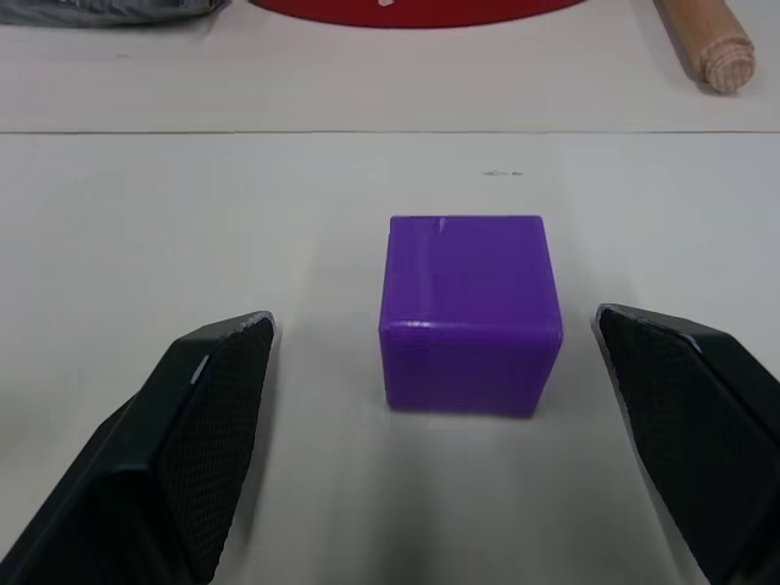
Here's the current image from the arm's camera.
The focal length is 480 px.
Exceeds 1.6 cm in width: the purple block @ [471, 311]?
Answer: yes
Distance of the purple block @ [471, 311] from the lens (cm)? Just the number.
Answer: 8.0
